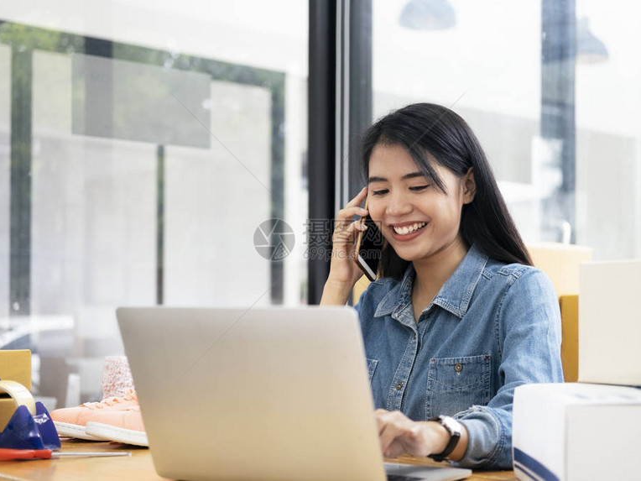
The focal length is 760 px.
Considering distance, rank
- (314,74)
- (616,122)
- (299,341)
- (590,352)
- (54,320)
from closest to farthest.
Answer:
(299,341)
(590,352)
(616,122)
(54,320)
(314,74)

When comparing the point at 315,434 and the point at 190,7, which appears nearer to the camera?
the point at 315,434

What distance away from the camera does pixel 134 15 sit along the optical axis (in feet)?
7.92

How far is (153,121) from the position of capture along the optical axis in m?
2.43

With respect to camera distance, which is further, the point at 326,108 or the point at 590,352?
the point at 326,108

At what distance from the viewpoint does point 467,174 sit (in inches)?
53.3

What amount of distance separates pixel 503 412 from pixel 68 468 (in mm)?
528

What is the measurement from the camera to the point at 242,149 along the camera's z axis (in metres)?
2.62

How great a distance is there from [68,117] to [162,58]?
0.38m

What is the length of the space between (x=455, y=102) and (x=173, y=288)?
1059 mm

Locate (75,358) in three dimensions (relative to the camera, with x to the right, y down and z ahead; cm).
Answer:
(-73, 35, 226)

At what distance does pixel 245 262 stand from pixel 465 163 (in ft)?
4.18

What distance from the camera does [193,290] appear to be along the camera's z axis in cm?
245

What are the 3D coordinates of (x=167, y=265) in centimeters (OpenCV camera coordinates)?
(-49, 8, 242)

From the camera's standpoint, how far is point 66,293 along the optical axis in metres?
2.26

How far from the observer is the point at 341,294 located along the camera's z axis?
1522 mm

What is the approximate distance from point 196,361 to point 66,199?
168 centimetres

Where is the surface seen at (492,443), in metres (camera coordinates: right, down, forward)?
(0.20, 0.24, 0.88)

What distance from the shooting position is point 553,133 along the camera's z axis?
2033 mm

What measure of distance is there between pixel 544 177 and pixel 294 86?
1.02 m

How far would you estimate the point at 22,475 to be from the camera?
2.72 feet

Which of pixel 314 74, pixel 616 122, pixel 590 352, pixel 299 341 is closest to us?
pixel 299 341

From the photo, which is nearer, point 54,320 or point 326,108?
point 54,320
